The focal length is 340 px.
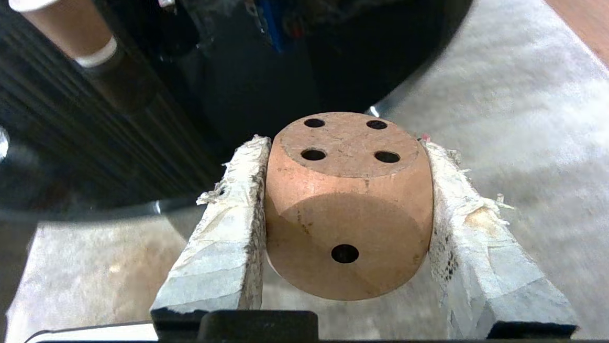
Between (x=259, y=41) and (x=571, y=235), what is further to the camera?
(x=571, y=235)

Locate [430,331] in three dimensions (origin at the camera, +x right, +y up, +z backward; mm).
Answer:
(225, -285, -594)

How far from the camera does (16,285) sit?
0.815m

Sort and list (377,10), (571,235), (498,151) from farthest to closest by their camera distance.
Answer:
(498,151) > (571,235) > (377,10)

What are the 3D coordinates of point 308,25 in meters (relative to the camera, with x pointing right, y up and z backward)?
(0.006, 0.190, -0.437)

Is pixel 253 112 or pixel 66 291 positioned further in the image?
pixel 66 291

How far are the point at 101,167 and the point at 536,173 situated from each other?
0.764 m

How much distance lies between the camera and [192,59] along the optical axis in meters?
0.444

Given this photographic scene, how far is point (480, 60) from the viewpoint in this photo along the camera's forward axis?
34.11 inches

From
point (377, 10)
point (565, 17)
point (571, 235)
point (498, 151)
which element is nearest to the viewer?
point (377, 10)

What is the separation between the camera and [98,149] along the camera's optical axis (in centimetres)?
38.9

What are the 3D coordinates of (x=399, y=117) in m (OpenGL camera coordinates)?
(0.241, 0.137, -0.850)

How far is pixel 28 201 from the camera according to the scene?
0.364 metres

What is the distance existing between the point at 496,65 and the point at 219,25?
0.717 meters

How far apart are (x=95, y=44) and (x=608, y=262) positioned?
2.886 ft

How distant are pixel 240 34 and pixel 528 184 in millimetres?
622

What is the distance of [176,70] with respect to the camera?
1.435ft

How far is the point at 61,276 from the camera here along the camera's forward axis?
0.807 meters

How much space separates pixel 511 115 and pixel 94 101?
2.677ft

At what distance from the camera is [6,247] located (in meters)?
0.873

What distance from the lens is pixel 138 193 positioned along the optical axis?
0.345 m

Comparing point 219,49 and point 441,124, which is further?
point 441,124

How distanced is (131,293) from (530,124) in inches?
38.17
